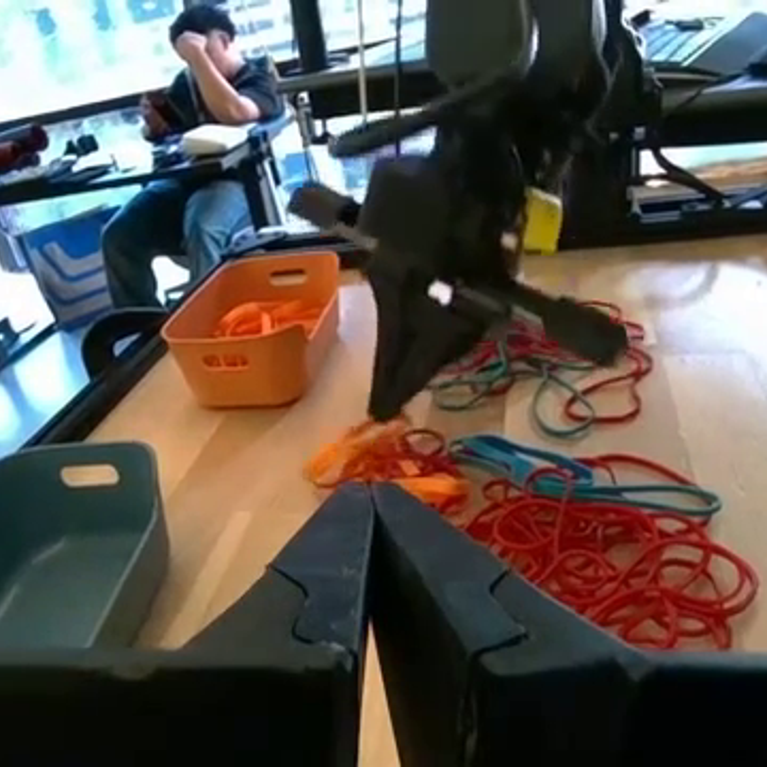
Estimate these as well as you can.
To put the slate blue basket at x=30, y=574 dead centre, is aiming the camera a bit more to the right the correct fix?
no

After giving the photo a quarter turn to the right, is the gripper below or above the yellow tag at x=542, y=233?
above

